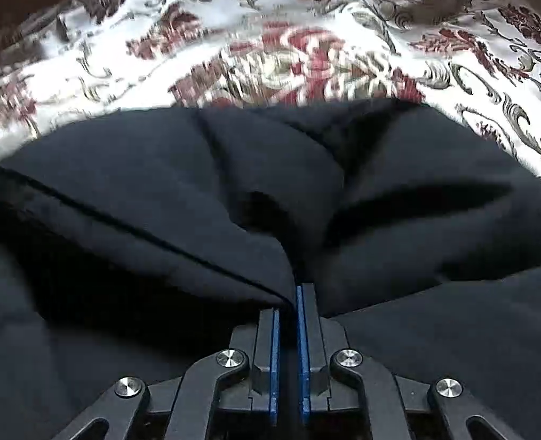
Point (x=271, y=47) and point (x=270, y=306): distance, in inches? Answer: 8.3 in.
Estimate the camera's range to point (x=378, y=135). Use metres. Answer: 0.127 m.
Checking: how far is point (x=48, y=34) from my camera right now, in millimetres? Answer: 572 mm.
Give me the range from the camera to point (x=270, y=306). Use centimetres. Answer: 10.2 cm.
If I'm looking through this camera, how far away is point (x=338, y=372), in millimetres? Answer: 73 mm.
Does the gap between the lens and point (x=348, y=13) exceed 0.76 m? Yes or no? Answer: No.
